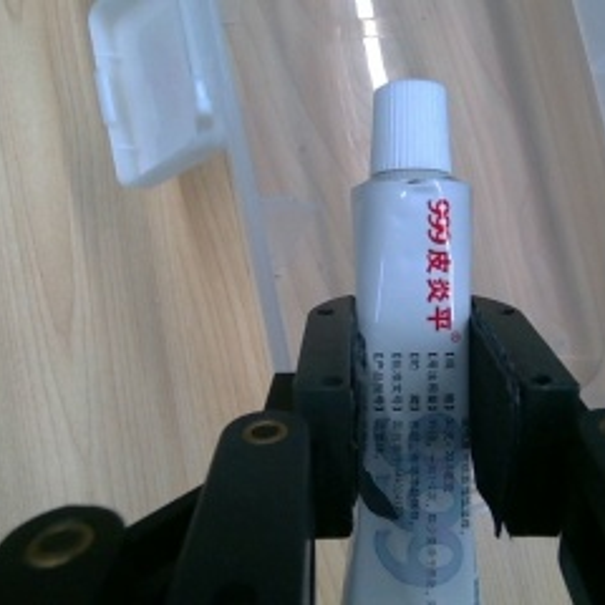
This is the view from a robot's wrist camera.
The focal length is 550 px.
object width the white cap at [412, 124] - 1.4 centimetres
